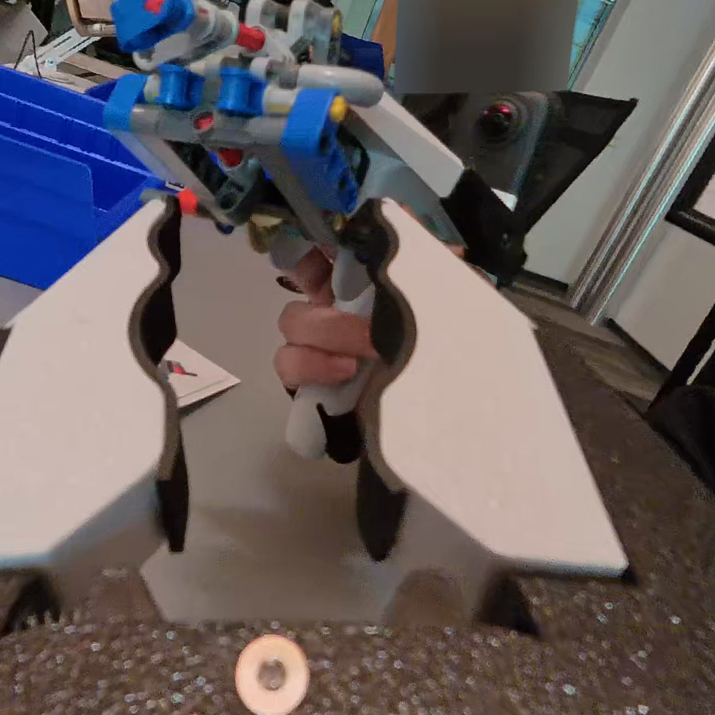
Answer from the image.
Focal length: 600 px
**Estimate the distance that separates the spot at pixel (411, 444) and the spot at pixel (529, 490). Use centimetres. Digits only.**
1.4

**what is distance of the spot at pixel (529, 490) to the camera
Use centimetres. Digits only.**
7.7

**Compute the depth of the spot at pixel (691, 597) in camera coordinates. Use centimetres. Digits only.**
6.9

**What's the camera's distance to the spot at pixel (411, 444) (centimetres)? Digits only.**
8.0

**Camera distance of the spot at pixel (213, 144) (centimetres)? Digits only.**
12.2

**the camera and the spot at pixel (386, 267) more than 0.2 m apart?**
no

